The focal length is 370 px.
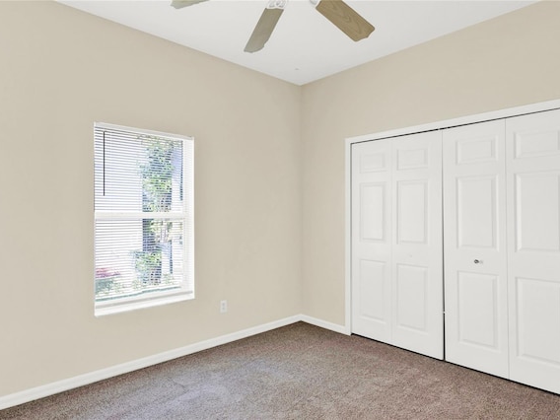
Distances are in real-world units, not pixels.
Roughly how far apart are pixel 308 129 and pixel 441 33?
1782 mm

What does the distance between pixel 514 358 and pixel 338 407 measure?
1452 millimetres

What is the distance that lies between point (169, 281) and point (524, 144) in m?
3.19

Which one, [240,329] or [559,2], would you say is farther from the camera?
[240,329]

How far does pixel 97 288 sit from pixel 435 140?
3.14 meters

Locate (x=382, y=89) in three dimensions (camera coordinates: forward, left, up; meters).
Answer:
(3.72, -1.03, 1.22)

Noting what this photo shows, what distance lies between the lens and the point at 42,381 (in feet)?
8.96

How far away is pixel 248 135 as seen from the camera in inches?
159

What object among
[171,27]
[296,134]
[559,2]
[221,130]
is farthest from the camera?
[296,134]

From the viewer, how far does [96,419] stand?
2.44 metres

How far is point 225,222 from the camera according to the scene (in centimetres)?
383

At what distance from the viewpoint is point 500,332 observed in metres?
2.89

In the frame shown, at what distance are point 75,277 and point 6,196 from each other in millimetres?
735

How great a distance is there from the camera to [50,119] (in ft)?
9.15

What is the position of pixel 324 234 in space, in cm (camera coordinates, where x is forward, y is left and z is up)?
(431, -52, -28)

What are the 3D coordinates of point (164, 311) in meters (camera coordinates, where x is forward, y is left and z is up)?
(3.37, 1.03, -0.90)

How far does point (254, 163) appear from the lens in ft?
13.4

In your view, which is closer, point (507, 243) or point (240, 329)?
point (507, 243)

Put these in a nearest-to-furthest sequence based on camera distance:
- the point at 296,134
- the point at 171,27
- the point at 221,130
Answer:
1. the point at 171,27
2. the point at 221,130
3. the point at 296,134

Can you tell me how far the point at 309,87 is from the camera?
449 centimetres

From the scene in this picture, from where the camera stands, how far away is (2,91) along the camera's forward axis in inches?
102

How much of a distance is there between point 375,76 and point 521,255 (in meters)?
2.16

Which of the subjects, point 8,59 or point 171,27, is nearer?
point 8,59
